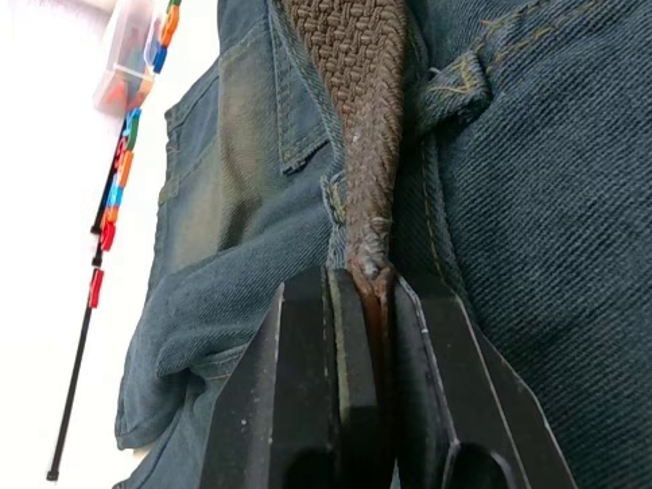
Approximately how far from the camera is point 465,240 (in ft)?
0.337

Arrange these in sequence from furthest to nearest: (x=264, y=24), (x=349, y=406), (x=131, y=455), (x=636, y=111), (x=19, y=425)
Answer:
1. (x=19, y=425)
2. (x=131, y=455)
3. (x=264, y=24)
4. (x=636, y=111)
5. (x=349, y=406)

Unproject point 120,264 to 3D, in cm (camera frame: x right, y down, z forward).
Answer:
(-20.7, 2.0, 52.9)

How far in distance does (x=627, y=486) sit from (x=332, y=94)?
99mm

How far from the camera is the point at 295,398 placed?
60mm

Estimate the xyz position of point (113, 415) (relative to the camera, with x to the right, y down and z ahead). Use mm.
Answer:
(-167, 134, 410)

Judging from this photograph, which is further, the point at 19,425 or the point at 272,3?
the point at 19,425

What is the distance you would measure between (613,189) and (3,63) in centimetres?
72.4

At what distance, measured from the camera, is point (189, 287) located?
0.241m

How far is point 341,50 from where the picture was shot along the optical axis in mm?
128

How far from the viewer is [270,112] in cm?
24.5

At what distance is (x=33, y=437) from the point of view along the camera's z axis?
0.540m

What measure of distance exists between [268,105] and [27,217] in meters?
0.471

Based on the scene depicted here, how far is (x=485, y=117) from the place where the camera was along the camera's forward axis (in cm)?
10.4

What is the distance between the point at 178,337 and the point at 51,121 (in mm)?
522

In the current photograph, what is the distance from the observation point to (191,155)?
37.8 cm

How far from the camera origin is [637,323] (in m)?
0.077

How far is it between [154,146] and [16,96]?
0.765ft

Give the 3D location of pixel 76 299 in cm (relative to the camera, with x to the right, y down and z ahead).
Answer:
(-28.6, 6.3, 60.0)

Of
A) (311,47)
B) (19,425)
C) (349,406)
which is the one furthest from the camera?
(19,425)

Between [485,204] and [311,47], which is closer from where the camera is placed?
[485,204]

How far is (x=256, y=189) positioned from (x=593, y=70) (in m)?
0.169

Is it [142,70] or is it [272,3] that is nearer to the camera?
[272,3]
